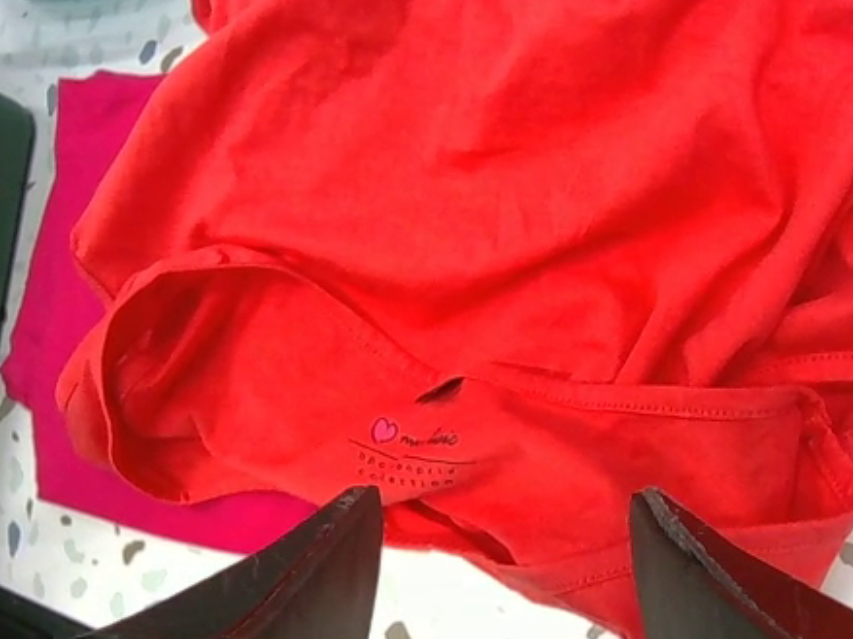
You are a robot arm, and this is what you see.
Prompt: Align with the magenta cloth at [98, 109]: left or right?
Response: left

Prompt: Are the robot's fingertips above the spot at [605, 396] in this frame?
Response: no

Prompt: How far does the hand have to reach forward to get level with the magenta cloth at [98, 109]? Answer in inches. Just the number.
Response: 12.2

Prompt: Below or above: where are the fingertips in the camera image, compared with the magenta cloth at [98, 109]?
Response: below

